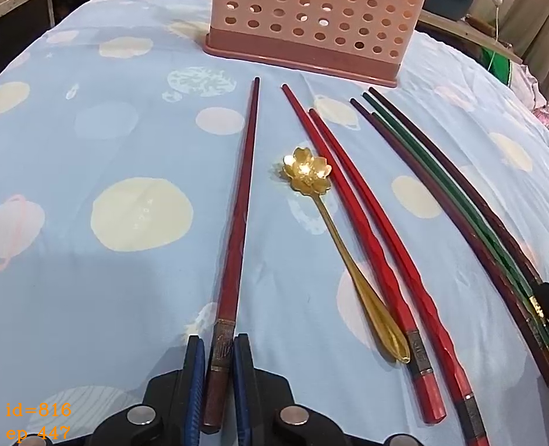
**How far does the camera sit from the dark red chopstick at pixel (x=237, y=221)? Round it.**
The dark red chopstick at pixel (x=237, y=221) has a depth from the camera of 0.16 metres.

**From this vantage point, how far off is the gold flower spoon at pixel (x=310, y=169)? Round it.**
Measured from the camera, the gold flower spoon at pixel (x=310, y=169) is 0.19 metres away.

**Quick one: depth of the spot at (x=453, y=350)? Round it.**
The distance from the camera to the spot at (x=453, y=350) comes out to 0.14 metres.

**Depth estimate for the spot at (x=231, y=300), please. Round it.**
In camera coordinates, the spot at (x=231, y=300) has a depth of 0.13 metres.

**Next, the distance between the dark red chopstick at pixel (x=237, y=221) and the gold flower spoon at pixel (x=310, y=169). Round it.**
The straight-line distance between the dark red chopstick at pixel (x=237, y=221) and the gold flower spoon at pixel (x=310, y=169) is 0.05 metres.

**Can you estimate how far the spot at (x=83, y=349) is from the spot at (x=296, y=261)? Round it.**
Taking depth into account, the spot at (x=296, y=261) and the spot at (x=83, y=349) are 0.09 metres apart.

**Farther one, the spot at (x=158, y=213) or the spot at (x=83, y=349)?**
Of the spot at (x=158, y=213) and the spot at (x=83, y=349), the more distant from the viewpoint is the spot at (x=158, y=213).

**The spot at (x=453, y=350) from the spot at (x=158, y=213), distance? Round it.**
Measured point to point, the spot at (x=453, y=350) and the spot at (x=158, y=213) are 0.15 metres apart.

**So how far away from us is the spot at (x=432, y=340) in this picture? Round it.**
The distance from the camera to the spot at (x=432, y=340) comes out to 0.14 metres.

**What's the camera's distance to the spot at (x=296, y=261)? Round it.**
The spot at (x=296, y=261) has a depth from the camera of 0.16 metres.

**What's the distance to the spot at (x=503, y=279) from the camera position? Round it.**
The z-distance from the camera to the spot at (x=503, y=279) is 0.17 metres.

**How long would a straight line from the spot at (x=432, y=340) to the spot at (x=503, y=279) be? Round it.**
The distance separating the spot at (x=432, y=340) and the spot at (x=503, y=279) is roughly 0.07 metres.

